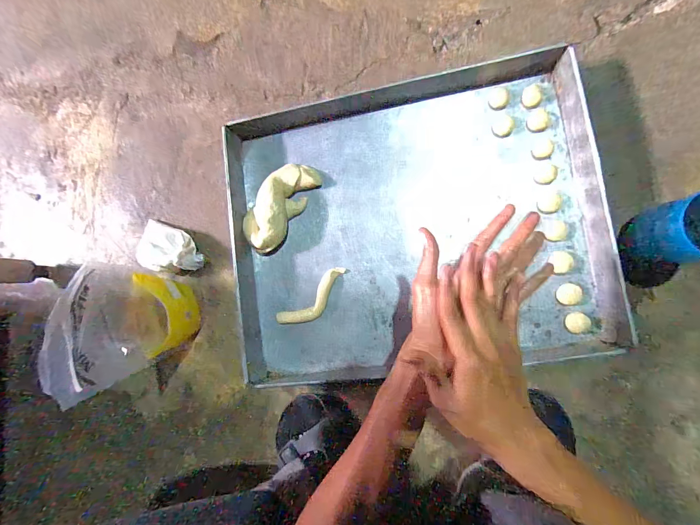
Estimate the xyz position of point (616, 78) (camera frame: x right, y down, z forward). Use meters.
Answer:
(0.381, -0.263, 0.475)

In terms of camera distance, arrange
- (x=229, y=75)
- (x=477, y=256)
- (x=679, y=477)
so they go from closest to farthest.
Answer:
(x=477, y=256), (x=679, y=477), (x=229, y=75)

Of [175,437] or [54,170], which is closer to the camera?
[175,437]

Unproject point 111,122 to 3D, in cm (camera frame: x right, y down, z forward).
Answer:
(-42.7, -25.1, 59.6)

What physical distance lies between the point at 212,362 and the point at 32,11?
729 mm

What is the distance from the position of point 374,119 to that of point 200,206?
330mm

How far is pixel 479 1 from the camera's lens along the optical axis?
500 mm

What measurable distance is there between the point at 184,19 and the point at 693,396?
37.76 inches

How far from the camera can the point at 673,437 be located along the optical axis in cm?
43.9

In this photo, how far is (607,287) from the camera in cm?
45.5

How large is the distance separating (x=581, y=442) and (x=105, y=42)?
1.00 meters

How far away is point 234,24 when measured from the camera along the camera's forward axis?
22.05 inches

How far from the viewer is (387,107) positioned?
520mm

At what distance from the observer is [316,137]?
0.54m

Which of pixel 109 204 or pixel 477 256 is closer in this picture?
pixel 477 256

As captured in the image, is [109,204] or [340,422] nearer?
[340,422]

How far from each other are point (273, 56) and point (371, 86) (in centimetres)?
17.5

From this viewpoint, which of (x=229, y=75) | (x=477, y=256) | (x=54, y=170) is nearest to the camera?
(x=477, y=256)

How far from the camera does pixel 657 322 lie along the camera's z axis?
1.464 ft

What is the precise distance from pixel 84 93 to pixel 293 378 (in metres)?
0.64

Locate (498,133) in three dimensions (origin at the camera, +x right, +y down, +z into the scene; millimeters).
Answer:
(220, -192, 494)

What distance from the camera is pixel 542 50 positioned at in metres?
0.46

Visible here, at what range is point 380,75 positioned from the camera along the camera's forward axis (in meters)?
0.53
